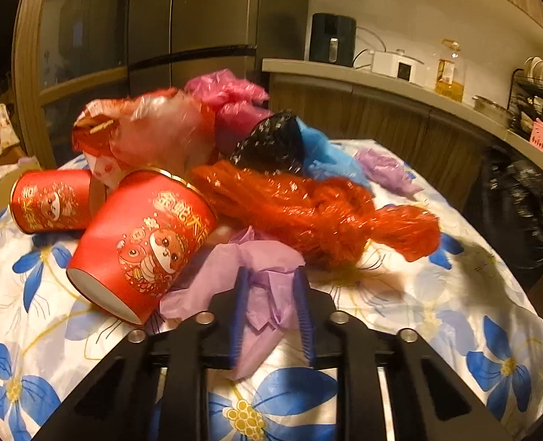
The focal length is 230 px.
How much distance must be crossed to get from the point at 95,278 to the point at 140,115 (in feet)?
0.301

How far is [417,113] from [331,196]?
2.524 feet

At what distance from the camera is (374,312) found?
0.432 ft

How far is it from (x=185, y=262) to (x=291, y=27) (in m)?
1.193

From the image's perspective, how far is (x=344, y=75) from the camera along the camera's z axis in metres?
0.647

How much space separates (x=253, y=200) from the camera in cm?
13.5

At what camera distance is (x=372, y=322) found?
4.96 inches

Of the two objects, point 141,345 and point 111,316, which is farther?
point 111,316

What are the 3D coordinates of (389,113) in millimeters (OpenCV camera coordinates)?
(416, -377, 671)

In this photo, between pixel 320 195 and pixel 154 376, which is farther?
pixel 320 195

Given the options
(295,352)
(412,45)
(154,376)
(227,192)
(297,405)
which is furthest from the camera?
(412,45)

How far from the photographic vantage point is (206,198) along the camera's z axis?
144 millimetres

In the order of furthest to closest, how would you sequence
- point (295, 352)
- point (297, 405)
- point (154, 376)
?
point (295, 352)
point (297, 405)
point (154, 376)

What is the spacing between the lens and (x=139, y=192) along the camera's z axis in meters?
0.121

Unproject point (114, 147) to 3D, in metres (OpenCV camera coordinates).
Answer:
(-0.092, -0.043, 0.107)

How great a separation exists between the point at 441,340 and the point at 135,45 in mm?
1349

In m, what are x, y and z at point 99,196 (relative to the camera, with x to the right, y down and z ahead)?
(-0.143, -0.020, 0.152)

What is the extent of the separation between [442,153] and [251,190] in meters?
0.860

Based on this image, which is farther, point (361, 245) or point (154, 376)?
point (361, 245)

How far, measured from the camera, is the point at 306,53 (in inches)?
42.31

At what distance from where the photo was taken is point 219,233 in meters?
0.175

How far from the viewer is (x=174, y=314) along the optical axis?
0.101 m

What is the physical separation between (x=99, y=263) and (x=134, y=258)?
0.018 meters
